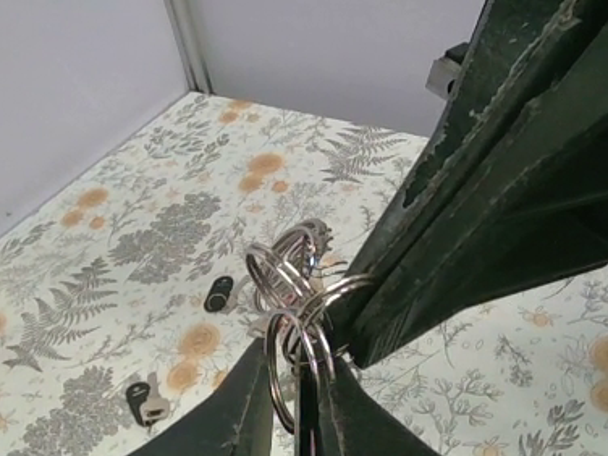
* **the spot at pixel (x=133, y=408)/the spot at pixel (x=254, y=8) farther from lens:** the spot at pixel (x=254, y=8)
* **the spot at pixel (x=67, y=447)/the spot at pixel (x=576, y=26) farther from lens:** the spot at pixel (x=67, y=447)
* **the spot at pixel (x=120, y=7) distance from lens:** 33.9 inches
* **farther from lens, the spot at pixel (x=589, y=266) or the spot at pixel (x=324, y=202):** the spot at pixel (x=324, y=202)
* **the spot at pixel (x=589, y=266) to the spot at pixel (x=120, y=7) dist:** 32.9 inches
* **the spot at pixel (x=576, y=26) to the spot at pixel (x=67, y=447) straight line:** 20.3 inches
